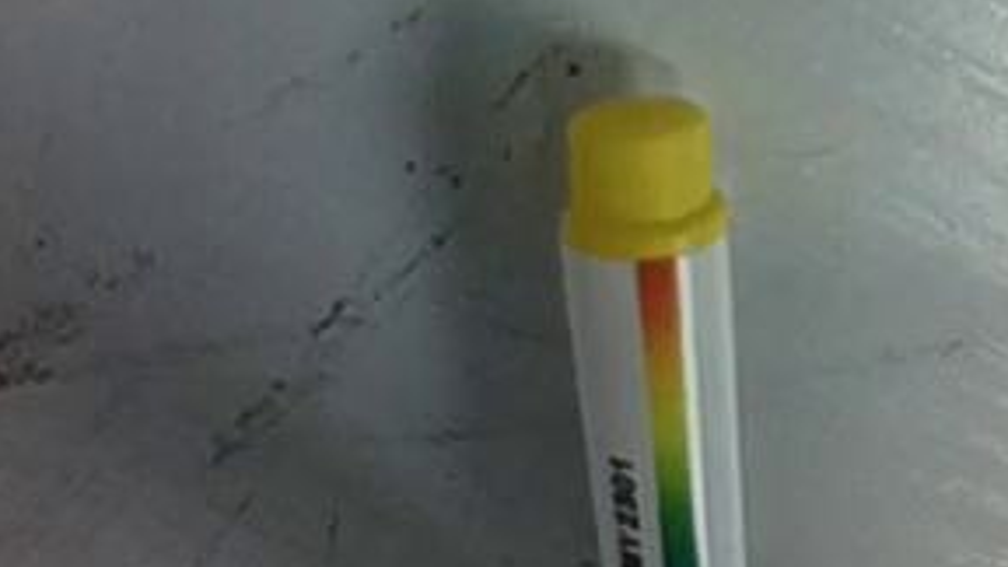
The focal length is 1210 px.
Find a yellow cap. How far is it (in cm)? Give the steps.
Pixel: (645, 166)
Endpoints: (645, 99), (645, 257)
Size in pixels = 257 − 99 = 158 px
Actual size ≈ 1.0 cm
Distance from the camera = focal length × actual size / size in pixels = 1210 × 1.0 / 158 = 7.7 cm
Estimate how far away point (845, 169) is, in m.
0.084
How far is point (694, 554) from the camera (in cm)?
8.5
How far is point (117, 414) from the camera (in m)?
0.093
